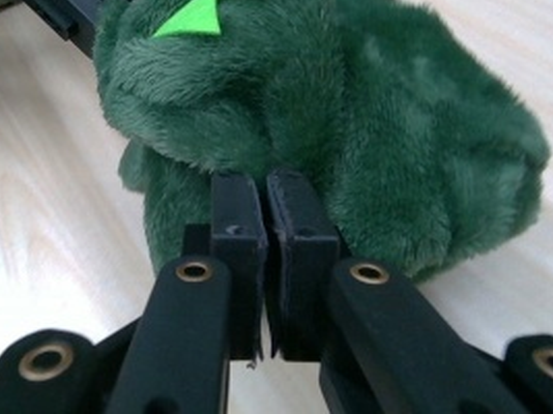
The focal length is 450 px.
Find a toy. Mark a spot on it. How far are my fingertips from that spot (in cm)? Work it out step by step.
Where the fingertips would meet: pixel (246, 191), depth ≈ 11.2 cm
Toy: pixel (353, 114), depth ≈ 13.1 cm
Forward = object depth - fingertip depth = 13.1 - 11.2 = 1.9 cm
Right of the fingertips ≈ 3.3 cm
Down from the fingertips ≈ -2.1 cm
Straight-line distance = √(forward² + right² + down²) = √(1.9² + 3.3² + (-2.1)²) = 4.3 cm
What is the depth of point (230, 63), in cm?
10.2
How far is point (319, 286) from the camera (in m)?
0.07
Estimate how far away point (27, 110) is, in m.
0.25
